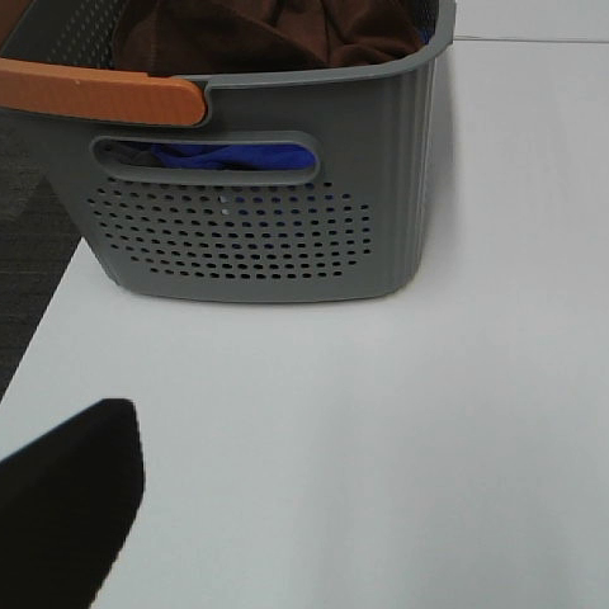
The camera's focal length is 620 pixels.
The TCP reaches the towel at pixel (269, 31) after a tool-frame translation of 8.0 cm to the left, 7.7 cm up and 37.1 cm forward.
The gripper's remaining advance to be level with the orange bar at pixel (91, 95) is 21.5 cm.
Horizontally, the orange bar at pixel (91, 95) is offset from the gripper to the left.
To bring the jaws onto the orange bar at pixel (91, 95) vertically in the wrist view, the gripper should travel 4.6 cm up.
